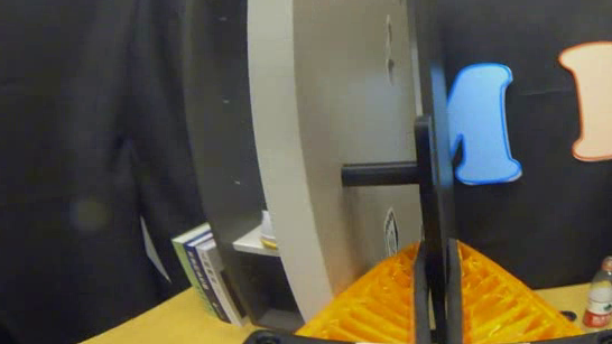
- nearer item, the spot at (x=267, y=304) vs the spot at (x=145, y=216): spot at (x=267, y=304)
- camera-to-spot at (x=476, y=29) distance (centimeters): 67.7
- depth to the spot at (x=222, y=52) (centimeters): 59.6
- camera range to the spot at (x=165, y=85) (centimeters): 99.3
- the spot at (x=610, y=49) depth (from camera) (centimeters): 52.1
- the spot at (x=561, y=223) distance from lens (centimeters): 67.4
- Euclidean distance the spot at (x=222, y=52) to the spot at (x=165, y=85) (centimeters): 48.1
